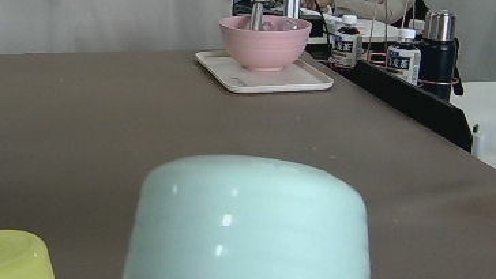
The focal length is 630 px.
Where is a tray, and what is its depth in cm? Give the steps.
Pixel: (300, 76)
Edges: (206, 68), (331, 84)
Apparent size = √((331 - 206)² + (84 - 68)²) = 126 px
Real size ≈ 25.6 cm
Distance = focal length × real size / apparent size = 630 × 25.6 / 126 = 128.0 cm
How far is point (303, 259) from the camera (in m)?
0.122
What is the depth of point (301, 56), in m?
1.461
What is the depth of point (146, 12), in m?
2.070
